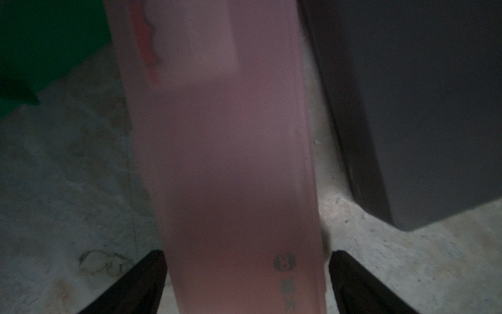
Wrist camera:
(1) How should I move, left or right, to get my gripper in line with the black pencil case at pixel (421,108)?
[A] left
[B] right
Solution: [B]
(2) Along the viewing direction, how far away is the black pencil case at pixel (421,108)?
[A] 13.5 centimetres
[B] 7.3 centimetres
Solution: [B]
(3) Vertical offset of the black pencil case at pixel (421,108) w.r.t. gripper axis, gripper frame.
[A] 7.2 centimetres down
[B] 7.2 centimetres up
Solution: [B]
